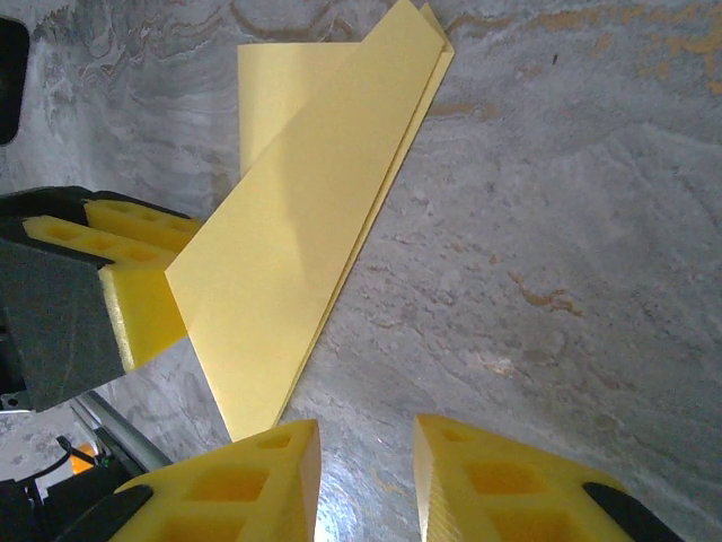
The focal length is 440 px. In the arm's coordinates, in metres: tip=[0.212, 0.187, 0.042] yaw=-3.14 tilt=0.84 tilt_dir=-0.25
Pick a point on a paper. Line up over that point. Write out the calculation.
Paper: at (256, 281)
Spot straight below the gripper: (452, 387)
Gap right in the picture ≈ -0.063 m
Gap up in the picture ≈ 0.020 m
Picture right, in the arm's axes = (cos(yaw), sin(yaw)) = (cos(-3.14), sin(-3.14)) = (-1.000, -0.002)
Picture up, in the arm's axes = (-sin(yaw), cos(yaw)) = (0.002, -1.000)
Move = gap right × picture right + gap up × picture up = -0.063 × (-1.000, -0.002) + 0.020 × (0.002, -1.000) = (0.063, -0.020) m
Goal = tip + move = (0.212, 0.187) + (0.063, -0.020) = (0.275, 0.167) m
Distance to move = √(0.063² + (-0.020)²) = 0.066 m
Lined up before moving (within 0.02 m)? 0.066 ≥ 0.02, so no
